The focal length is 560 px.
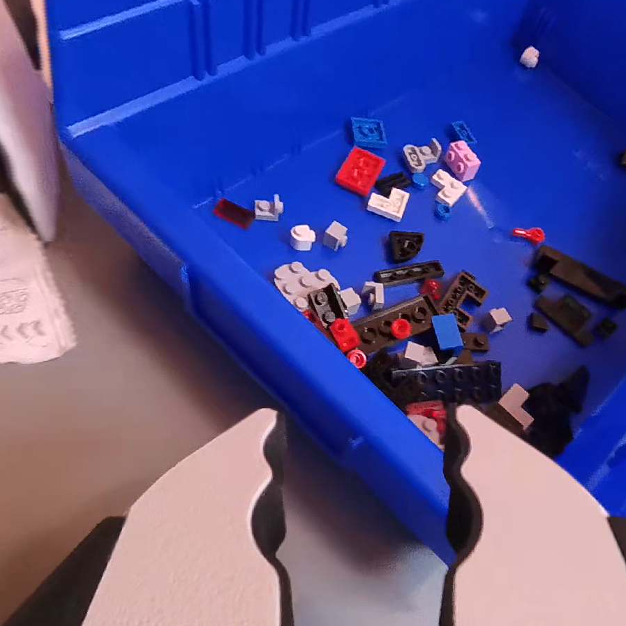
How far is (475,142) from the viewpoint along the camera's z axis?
1.050 feet

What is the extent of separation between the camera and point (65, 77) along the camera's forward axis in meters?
0.199

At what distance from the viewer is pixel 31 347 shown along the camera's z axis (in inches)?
8.58

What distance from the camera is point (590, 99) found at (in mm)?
356

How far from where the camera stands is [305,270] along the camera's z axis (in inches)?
9.78

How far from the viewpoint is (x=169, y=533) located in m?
0.086

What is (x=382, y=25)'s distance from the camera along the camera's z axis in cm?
28.4
